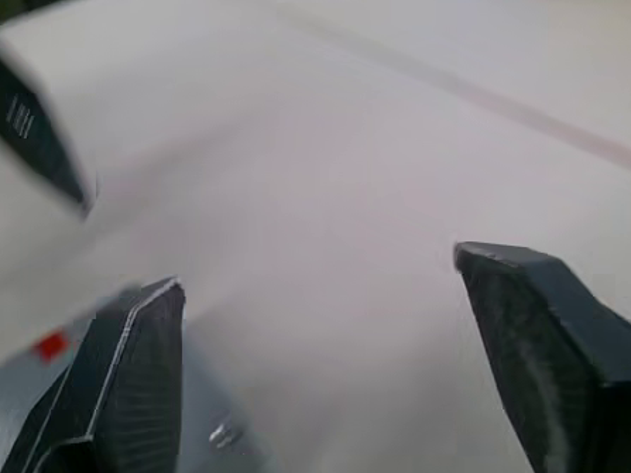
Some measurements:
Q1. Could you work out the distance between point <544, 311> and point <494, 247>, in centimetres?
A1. 3

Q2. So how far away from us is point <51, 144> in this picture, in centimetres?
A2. 16

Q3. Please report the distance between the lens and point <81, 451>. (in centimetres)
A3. 6

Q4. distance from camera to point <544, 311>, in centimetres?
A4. 7

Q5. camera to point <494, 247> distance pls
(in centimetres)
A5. 10

